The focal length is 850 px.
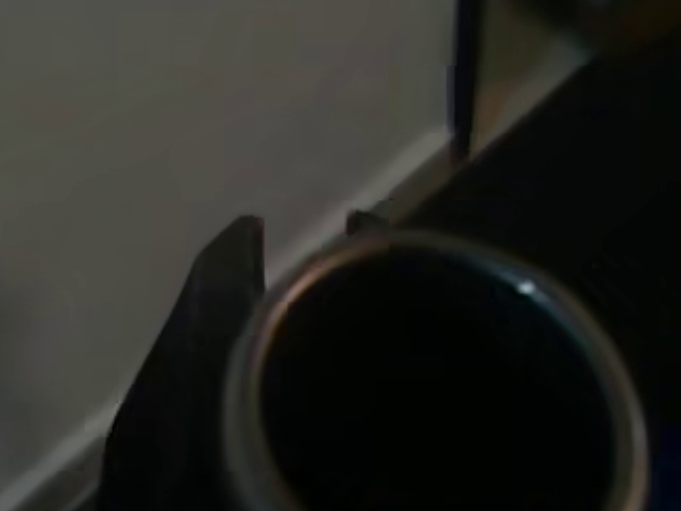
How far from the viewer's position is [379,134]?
576 mm

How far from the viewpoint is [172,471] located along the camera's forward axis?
0.078 metres

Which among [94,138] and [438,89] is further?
[438,89]

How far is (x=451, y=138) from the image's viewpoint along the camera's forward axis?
66.1 cm

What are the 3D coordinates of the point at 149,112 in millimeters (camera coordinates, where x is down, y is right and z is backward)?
(-64, -86, -371)

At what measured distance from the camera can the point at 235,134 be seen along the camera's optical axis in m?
0.437

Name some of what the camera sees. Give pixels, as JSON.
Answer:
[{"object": "metal tube", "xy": [436, 452]}]

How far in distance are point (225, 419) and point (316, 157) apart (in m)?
0.467

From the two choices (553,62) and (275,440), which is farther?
(553,62)

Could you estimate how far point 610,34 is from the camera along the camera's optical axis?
72.3 cm

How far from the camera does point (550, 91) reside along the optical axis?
740 millimetres

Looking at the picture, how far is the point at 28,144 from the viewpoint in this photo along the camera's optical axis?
13.02 inches

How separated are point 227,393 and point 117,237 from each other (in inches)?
14.86

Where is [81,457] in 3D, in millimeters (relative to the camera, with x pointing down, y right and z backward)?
(143, -184, -601)

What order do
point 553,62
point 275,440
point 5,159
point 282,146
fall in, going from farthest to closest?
point 553,62 > point 282,146 > point 5,159 > point 275,440

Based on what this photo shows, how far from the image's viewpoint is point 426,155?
25.67 inches

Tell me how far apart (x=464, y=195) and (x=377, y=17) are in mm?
269

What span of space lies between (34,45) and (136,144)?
0.307 feet
